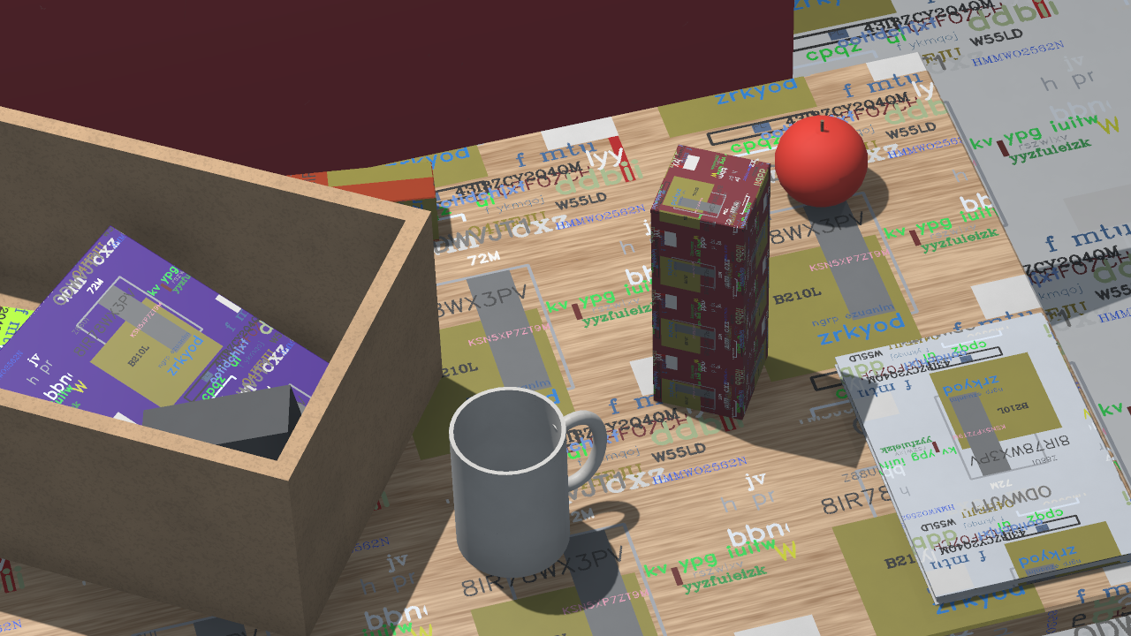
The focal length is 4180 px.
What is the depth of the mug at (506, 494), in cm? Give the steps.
Real span ≈ 13.1 cm
Endpoints: (479, 568), (543, 395)
Span in pixels = √((543 - 479)² + (568 - 395)²) = 184 px
Distance = focal length · real span / span in pixels = 4180 · 13.1 / 184 = 297.6 cm
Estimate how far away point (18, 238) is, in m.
3.07
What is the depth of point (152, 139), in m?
3.58
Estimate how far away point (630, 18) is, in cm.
362.5
